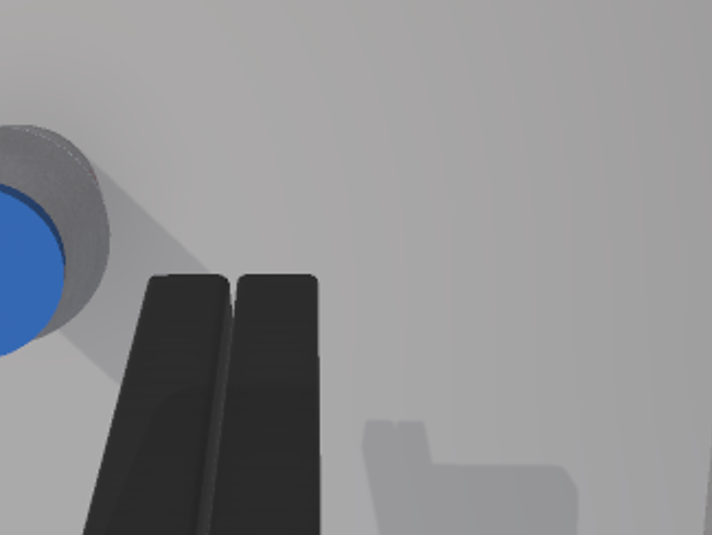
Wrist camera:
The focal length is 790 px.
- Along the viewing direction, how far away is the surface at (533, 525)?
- ~34.9 centimetres
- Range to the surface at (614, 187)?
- ~33.2 centimetres
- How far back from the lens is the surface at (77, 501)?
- ~28.1 centimetres
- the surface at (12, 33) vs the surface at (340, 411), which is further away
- the surface at (340, 411)
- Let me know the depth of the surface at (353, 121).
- ~29.0 centimetres
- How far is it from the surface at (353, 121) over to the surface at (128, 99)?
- ~8.1 centimetres
